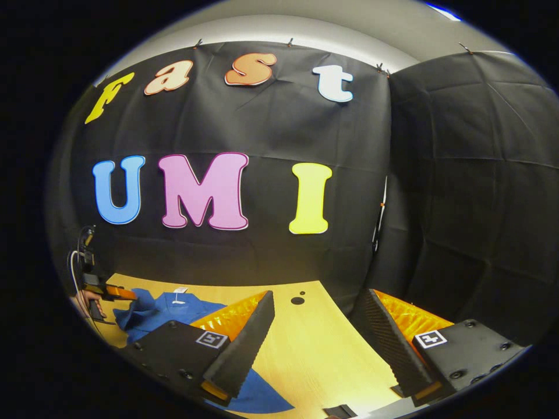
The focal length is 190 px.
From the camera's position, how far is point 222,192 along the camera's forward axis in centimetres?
67.0

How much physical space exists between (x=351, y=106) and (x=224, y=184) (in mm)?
722

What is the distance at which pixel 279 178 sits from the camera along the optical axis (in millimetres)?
709

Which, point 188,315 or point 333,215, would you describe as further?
point 333,215

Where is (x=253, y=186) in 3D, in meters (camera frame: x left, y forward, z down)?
(0.102, 0.693, -0.098)

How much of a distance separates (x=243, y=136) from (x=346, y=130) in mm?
460

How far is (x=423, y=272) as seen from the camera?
0.574 meters

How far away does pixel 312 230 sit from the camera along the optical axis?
2.534 feet

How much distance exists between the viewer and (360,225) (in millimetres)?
823

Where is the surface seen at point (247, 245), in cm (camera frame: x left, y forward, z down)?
(13.3, 73.9, 16.3)

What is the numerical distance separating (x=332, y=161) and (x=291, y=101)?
35.8cm

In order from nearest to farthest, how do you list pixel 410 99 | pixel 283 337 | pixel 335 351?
1. pixel 335 351
2. pixel 283 337
3. pixel 410 99

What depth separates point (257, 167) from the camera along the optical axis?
0.687 m

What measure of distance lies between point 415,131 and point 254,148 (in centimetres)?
75.6

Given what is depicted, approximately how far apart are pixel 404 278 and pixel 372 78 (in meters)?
1.300

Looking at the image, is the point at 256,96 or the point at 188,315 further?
the point at 256,96

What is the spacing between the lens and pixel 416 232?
0.653 meters

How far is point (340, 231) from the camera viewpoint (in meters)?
0.805

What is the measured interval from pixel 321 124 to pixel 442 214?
2.198 feet

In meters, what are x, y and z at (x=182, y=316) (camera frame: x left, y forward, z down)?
(0.370, 0.487, 0.414)

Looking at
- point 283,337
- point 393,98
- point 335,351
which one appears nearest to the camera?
point 335,351

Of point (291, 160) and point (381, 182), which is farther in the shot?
point (381, 182)

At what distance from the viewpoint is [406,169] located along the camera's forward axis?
2.366ft
